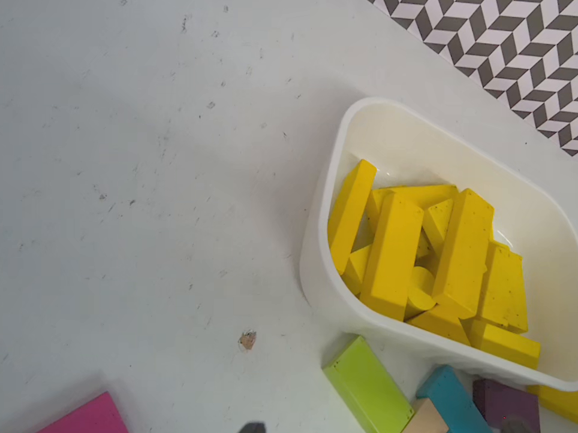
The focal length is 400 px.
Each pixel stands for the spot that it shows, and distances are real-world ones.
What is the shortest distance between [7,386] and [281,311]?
0.456ft

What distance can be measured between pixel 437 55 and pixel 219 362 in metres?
0.420

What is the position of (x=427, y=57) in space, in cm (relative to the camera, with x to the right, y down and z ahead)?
(17.1, -18.2, 46.1)

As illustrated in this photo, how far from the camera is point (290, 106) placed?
0.347m

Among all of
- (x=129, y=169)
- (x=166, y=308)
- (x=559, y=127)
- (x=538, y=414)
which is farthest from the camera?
(x=559, y=127)

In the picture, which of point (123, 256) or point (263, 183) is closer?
point (123, 256)

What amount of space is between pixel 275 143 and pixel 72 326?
6.82 inches

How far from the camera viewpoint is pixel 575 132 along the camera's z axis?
493 millimetres

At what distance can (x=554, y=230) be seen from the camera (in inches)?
13.61

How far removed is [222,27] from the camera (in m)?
0.353

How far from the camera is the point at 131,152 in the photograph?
280 millimetres

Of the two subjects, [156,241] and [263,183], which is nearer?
[156,241]

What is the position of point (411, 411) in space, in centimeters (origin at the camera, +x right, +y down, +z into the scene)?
(8.5, 12.4, 26.9)

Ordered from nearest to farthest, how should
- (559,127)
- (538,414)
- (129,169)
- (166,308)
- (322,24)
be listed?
(166,308)
(129,169)
(538,414)
(322,24)
(559,127)

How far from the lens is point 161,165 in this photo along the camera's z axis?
0.284 m

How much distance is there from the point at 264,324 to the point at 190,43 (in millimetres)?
213

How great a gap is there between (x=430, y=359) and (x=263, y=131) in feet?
0.681

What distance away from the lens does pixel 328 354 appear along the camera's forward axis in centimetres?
27.7

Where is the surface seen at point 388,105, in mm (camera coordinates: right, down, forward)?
(79, -80, 298)

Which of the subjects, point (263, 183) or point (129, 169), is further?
point (263, 183)

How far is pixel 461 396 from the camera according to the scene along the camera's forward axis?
28.6 cm

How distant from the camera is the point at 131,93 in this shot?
296 mm

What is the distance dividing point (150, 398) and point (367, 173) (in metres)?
0.194
